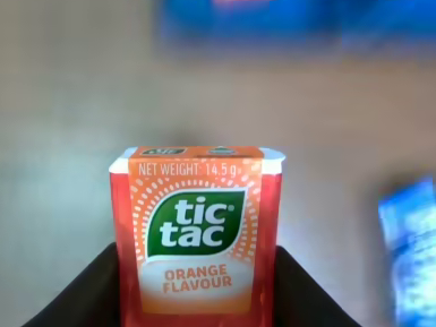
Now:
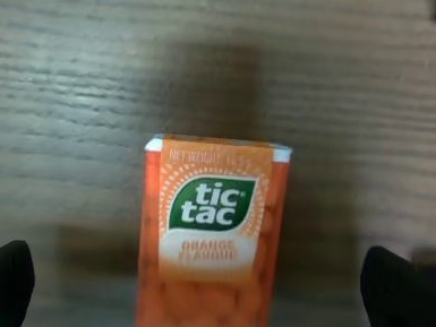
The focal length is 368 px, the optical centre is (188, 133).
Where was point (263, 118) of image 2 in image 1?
out of view
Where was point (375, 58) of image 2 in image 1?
out of view
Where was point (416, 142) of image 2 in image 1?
out of view
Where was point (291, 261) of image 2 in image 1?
out of view
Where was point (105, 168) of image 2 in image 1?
out of view
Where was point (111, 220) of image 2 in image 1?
out of view
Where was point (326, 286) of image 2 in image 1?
out of view
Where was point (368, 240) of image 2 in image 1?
out of view
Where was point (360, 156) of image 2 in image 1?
out of view
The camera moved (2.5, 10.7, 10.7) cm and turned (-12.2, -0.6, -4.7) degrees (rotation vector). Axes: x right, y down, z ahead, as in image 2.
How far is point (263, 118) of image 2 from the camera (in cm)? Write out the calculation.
In image 1: out of view, so can't triangulate
Estimated depth ≈ 10.4 cm
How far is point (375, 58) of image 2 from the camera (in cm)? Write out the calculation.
In image 1: out of view, so can't triangulate
Estimated depth ≈ 10.4 cm
